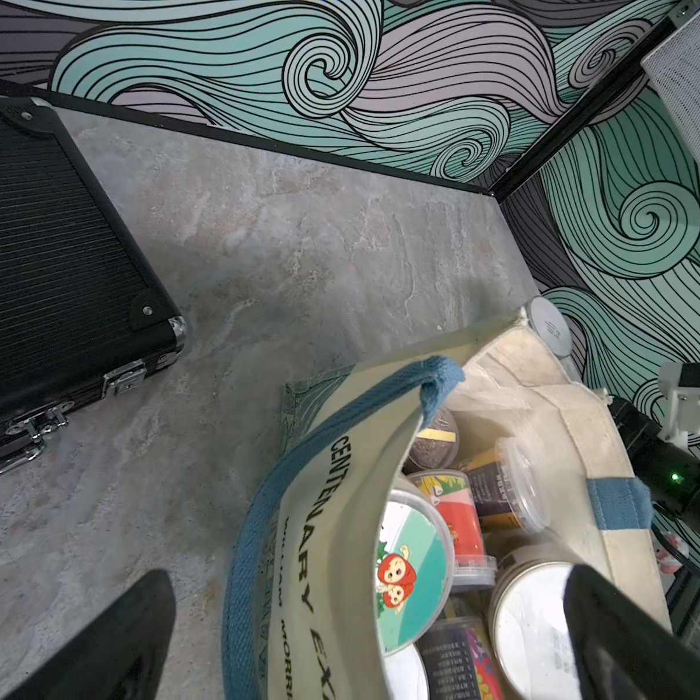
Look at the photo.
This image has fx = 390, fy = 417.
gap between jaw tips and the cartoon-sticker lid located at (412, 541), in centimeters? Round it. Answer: The cartoon-sticker lid located at (412, 541) is 12 cm away.
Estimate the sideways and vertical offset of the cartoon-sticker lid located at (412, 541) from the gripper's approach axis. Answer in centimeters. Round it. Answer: The in-plane displacement from the gripper axis to the cartoon-sticker lid located at (412, 541) amounts to 2 cm right and 8 cm down.
